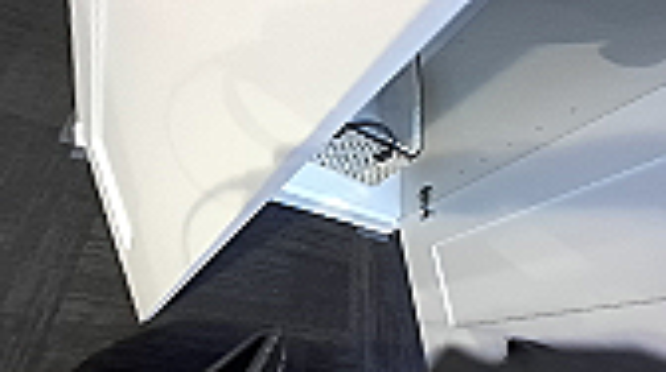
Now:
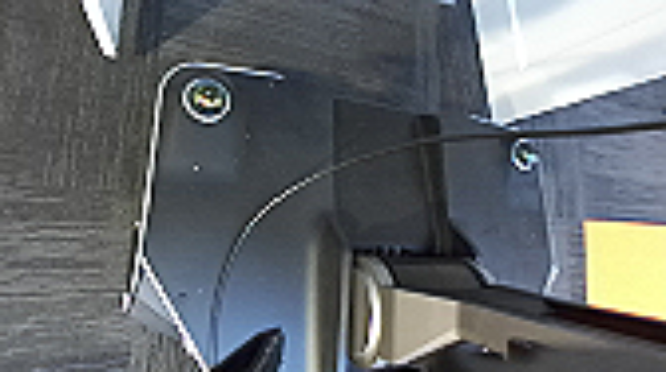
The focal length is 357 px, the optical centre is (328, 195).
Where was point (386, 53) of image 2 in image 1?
[319, 296]
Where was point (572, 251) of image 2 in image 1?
out of view
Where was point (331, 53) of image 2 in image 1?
[260, 301]
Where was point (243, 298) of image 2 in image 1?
out of view
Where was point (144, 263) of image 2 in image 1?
out of view
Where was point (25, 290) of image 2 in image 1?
out of view
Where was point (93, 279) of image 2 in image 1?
out of view
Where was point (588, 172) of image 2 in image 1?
out of view
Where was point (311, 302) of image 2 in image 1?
out of view
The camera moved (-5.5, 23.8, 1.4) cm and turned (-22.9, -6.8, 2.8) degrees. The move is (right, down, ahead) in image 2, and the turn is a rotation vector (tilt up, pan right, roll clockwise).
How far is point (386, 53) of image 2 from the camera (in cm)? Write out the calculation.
In image 1: (319, 296)
Lens distortion: small
Corrected for the turn = (319, 296) rotated by (22.9, 6.8, -2.8) degrees = (363, 150)
Shift in y = 150 − 53 = 97 px
Pixels from centre = 150 − 195 = -45 px
Depth = (focal length × move down − pixels from centre × move ahead) ÷ shift = (357 × 23.8 − (-45) × 1.4) ÷ 97 = (8496.6 − (-63)) ÷ 97 = 8559.6 ÷ 97 = 88.2 cm
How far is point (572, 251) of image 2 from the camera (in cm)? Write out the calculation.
In image 1: out of view, so can't triangulate
Depth by eye ≈ 105.9 cm
